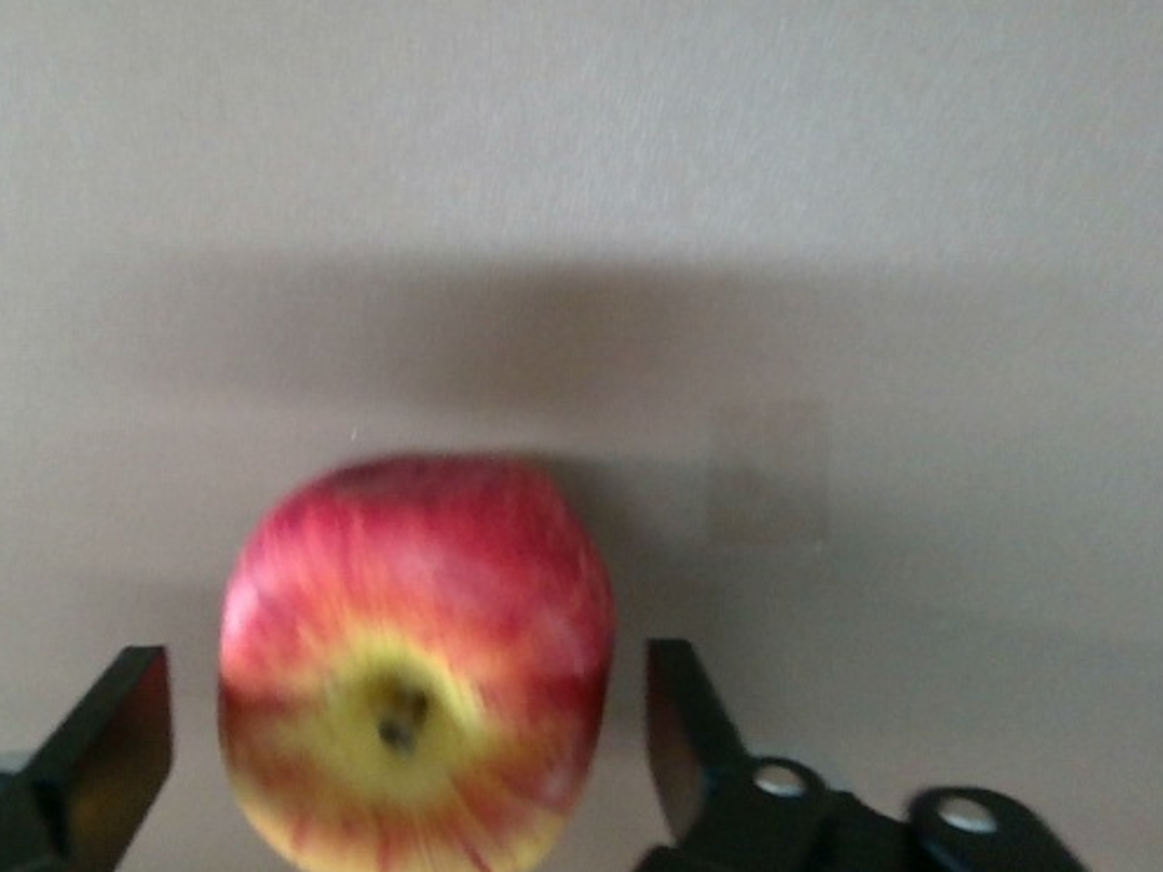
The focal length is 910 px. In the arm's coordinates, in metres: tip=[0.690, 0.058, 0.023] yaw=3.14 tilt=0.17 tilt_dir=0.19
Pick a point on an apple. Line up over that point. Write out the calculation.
Apple: pixel (418, 605)
Where the gripper would land: (412, 672)
Error right in the picture ~ 0.008 m
Error up in the picture ~ 0.026 m
Picture right, in the arm's axes = (cos(yaw), sin(yaw)) = (cos(3.14), sin(3.14)) = (-1.000, 0.002)
Picture up, in the arm's axes = (-sin(yaw), cos(yaw)) = (-0.002, -1.000)
Move = error right * picture right + error up * picture up = 0.008 * (-1.000, 0.002) + 0.026 * (-0.002, -1.000) = (-0.008, -0.026) m
New position = tip + move = (0.690, 0.058) + (-0.008, -0.026) = (0.682, 0.032) m
Distance to move = sqrt((-0.008)**2 + (-0.026)**2) = 0.027 m
Lined up before moving (within 0.02 m)? 0.027 >= 0.02, so no
